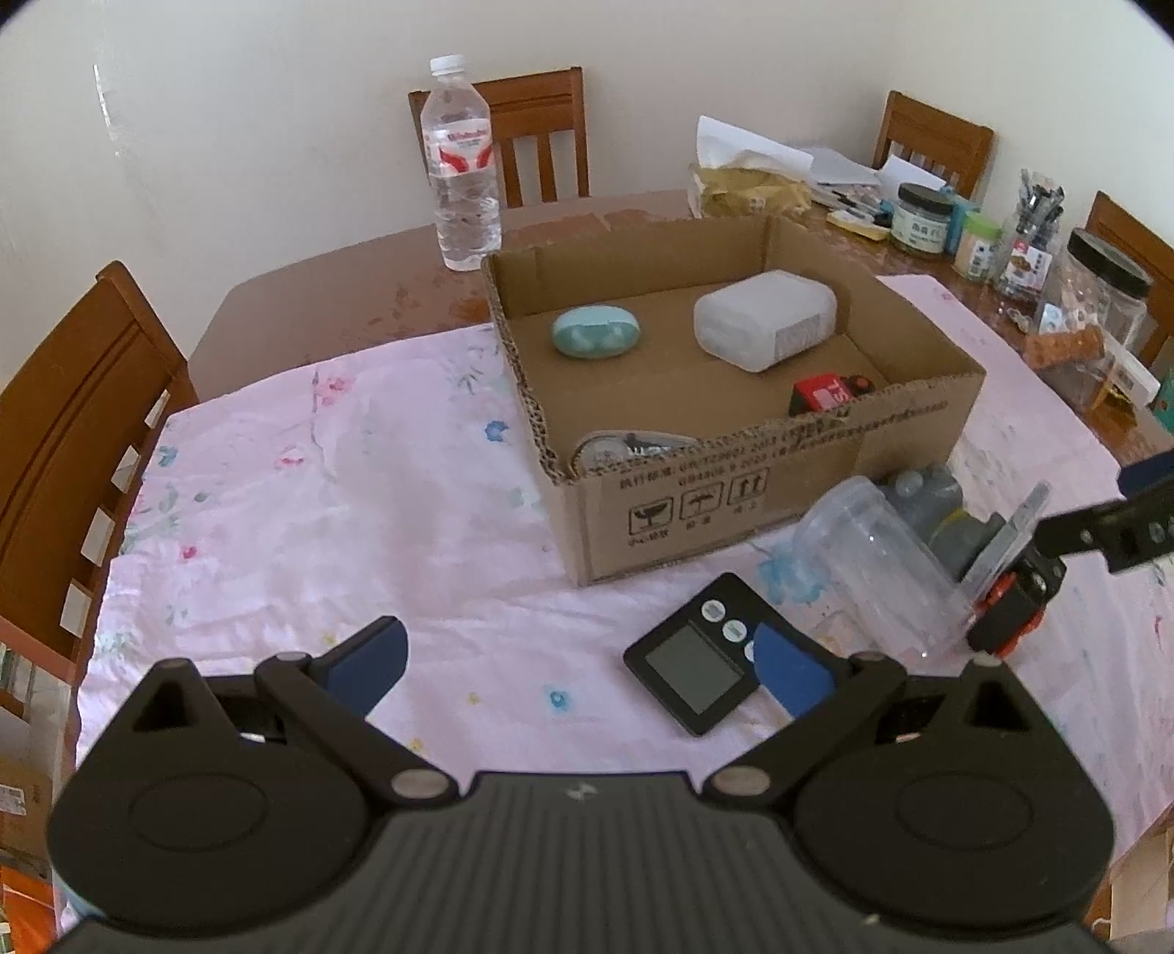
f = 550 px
Is the strip of image to the left of the white container @ (772, 316) narrower than the strip to its right?
no
Suppose the pale blue oval case @ (593, 329) exactly fills one box and the brown cardboard box @ (756, 468) exactly fills another. Which box holds the pale blue oval case @ (593, 329), the smaller box or the bigger box?
the smaller box
Would the claim that the white container @ (772, 316) is smaller than the brown cardboard box @ (756, 468) be incorrect for the real objects?
no
